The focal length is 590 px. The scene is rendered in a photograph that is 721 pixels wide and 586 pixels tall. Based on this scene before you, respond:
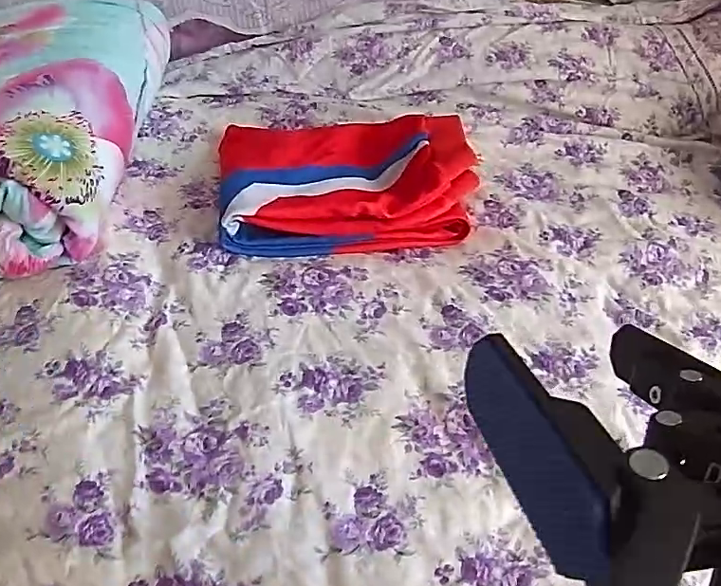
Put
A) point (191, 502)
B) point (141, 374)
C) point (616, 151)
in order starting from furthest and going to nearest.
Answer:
point (616, 151) → point (141, 374) → point (191, 502)

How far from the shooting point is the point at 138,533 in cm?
28.6

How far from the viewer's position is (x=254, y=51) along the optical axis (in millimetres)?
703

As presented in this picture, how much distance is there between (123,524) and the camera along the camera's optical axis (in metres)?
0.288

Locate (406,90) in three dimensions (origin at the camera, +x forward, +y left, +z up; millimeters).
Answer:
(667, -60, 237)

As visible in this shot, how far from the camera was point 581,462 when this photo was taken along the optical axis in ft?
0.267

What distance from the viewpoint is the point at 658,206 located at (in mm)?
562

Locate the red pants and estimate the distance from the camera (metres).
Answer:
(350, 189), 0.511 metres

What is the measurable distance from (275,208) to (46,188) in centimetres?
18.1

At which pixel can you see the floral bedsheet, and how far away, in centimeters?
(231, 459), 33.5 centimeters

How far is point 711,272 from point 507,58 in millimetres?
360

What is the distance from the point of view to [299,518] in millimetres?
311

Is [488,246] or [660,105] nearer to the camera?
[488,246]

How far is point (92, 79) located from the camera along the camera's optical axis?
47.5 centimetres

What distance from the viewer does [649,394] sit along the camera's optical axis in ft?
0.523

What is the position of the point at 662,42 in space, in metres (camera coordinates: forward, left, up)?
(0.695, -0.448, 0.318)

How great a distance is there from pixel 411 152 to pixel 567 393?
0.859 ft

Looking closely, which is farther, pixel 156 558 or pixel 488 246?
pixel 488 246

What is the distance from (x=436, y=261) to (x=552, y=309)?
4.16 inches
